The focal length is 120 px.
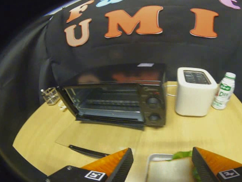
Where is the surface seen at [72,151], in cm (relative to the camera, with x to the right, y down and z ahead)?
(-18.8, 21.9, 35.3)

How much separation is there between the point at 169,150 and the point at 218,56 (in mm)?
671

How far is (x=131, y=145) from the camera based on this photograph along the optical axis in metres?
0.318

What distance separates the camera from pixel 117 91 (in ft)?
1.749

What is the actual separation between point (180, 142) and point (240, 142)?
0.202 m

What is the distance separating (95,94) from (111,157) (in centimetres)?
45.8

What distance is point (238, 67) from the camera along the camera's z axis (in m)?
0.492

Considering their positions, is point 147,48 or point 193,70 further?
point 147,48

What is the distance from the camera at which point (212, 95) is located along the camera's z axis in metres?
0.285

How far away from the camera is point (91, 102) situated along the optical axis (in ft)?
1.705

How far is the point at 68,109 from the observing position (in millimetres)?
454

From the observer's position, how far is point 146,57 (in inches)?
28.77

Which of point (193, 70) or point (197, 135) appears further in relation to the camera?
point (193, 70)

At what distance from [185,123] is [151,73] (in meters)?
0.209

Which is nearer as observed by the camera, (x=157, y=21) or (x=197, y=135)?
(x=197, y=135)

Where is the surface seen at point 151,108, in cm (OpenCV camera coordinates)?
(7.6, 4.9, 29.7)

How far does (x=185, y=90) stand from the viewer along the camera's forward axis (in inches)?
12.24
